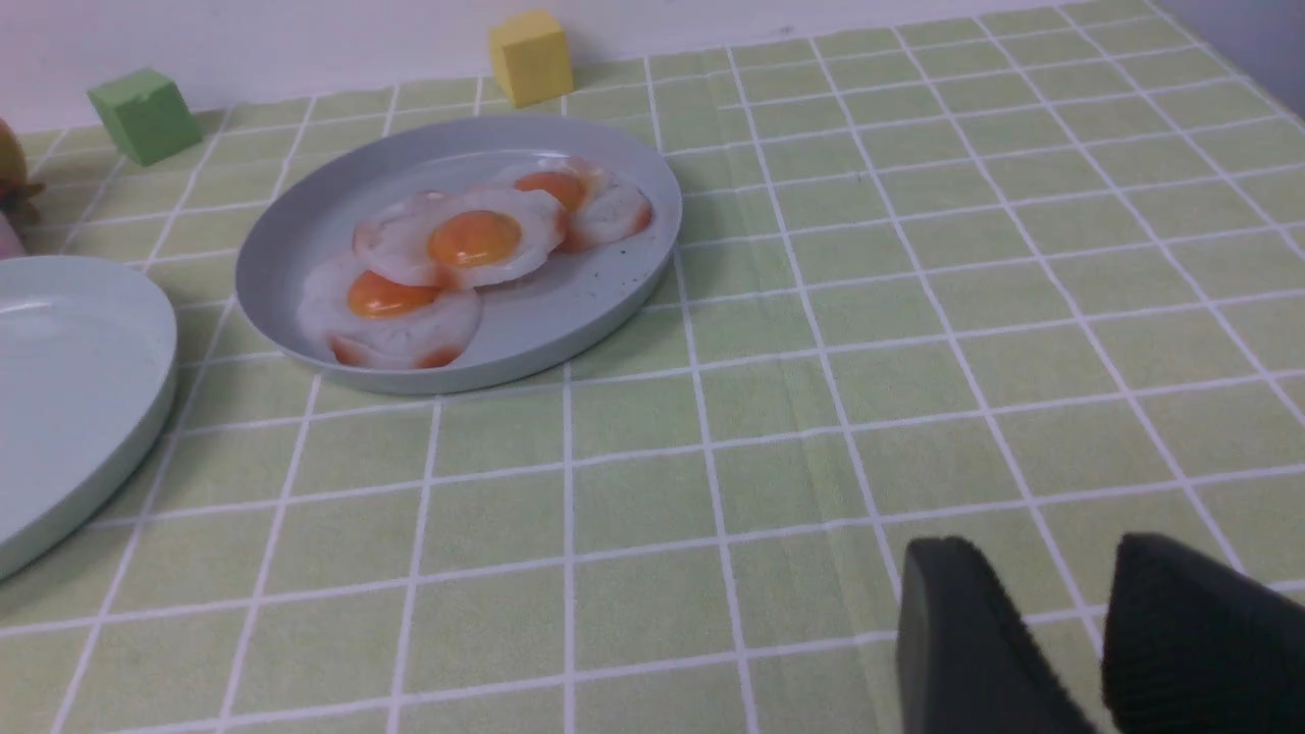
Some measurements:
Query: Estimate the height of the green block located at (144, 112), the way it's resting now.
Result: 0.036 metres.
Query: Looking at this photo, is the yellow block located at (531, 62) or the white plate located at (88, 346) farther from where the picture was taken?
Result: The yellow block.
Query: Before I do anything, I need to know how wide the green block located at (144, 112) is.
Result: 0.043 metres.
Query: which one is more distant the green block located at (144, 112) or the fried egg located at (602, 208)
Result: The green block.
